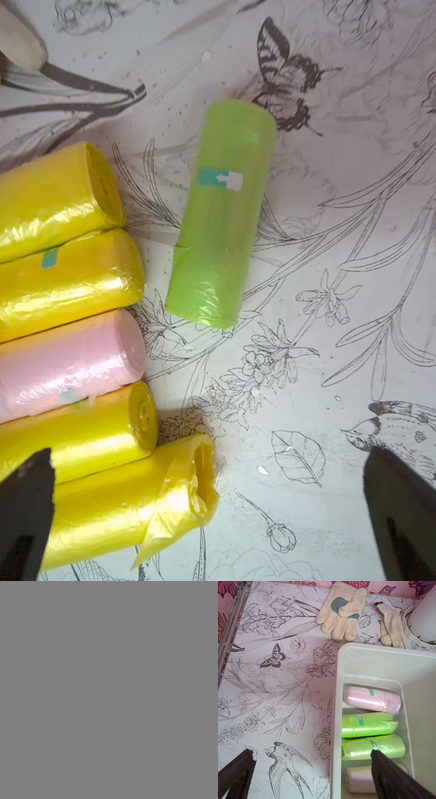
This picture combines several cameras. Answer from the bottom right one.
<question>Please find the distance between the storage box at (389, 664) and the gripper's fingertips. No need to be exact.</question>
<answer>Distance from the claw tips to the storage box at (389, 664) is estimated at 25 centimetres.</answer>
